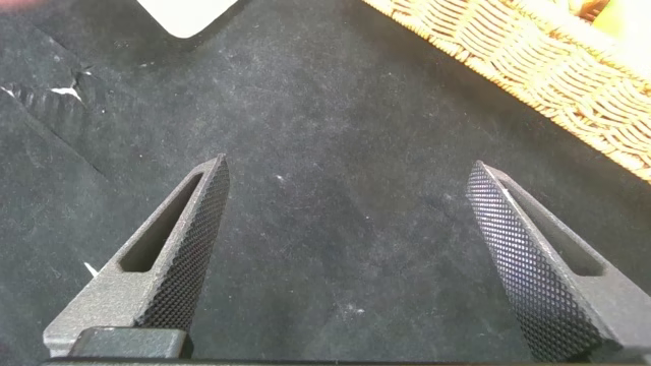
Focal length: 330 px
Operator: Is the separation between the spot at pixel (368, 34) and the camera under 50 centimetres? Reply YES or NO.
Robot: YES
Operator: In terms of depth, which comes first from the camera: the spot at pixel (459, 18) or the spot at pixel (140, 86)?
Robot: The spot at pixel (459, 18)
Operator: Estimate depth: the spot at pixel (173, 251). Use cm. Round it. Say it as you would aloud.
Robot: Eight centimetres
Operator: Determine the distance from the spot at pixel (549, 93) to the spot at pixel (293, 48). Use cm. Round it. Say it as you would aloud.
Robot: Seventeen centimetres
Operator: The spot at pixel (368, 150) is how far from the camera in cm? Round it. Say it as you would aloud.
Robot: Twenty-two centimetres
Operator: Find the distance between the spot at pixel (293, 48) and the camera. Use cm. Round it. Say it as you would aloud.
Robot: Twenty-four centimetres
Operator: What's the camera depth reading for the spot at pixel (549, 93) in cm? Round it. Say it as you would aloud.
Robot: Twenty-one centimetres
Operator: What's the as-the-crow-flies distance from the spot at pixel (173, 251) to the spot at pixel (368, 34) in cm? Round it. Say it as you would aloud.
Robot: Twenty-two centimetres
